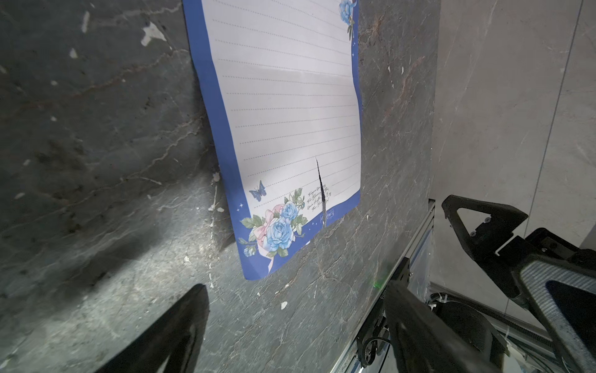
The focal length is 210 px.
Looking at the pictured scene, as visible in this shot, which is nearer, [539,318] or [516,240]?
[539,318]

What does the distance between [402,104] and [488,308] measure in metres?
0.621

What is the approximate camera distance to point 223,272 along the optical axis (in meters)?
0.141

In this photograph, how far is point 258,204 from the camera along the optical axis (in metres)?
0.139

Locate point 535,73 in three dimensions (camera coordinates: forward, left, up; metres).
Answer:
(0.378, -0.434, 0.175)

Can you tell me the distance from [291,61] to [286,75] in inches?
0.44

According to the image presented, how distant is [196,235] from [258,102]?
8.9 centimetres

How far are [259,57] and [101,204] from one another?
116 millimetres

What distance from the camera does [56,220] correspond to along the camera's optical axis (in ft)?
0.277

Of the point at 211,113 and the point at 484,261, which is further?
the point at 484,261

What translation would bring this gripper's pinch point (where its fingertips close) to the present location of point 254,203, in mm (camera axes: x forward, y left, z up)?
(42, 28, 34)

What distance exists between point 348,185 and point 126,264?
0.198 metres

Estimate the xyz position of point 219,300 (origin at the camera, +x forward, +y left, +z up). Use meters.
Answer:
(0.142, 0.054, -0.079)

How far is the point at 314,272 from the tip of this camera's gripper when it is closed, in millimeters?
132

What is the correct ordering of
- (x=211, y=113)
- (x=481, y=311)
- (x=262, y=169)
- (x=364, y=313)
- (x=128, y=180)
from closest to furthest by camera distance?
(x=128, y=180)
(x=211, y=113)
(x=262, y=169)
(x=364, y=313)
(x=481, y=311)

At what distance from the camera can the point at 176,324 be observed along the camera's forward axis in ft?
0.234

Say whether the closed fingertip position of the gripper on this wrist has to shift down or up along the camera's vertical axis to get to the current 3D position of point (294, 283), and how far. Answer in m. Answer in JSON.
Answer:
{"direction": "down", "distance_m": 0.043}

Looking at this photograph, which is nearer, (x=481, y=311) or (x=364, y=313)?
(x=364, y=313)

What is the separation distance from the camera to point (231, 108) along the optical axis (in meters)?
0.129

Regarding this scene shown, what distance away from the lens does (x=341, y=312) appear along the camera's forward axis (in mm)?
272

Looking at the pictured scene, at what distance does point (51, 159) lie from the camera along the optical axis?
0.081m

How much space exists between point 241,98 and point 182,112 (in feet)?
0.120

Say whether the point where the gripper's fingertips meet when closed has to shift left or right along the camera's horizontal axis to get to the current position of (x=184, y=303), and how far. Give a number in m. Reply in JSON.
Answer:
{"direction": "left", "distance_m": 0.043}

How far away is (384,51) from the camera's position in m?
0.259

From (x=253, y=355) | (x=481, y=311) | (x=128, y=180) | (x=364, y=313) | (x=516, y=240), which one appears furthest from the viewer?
(x=481, y=311)

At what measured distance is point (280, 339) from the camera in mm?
193

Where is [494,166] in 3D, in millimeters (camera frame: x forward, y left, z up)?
(461, -437, 20)
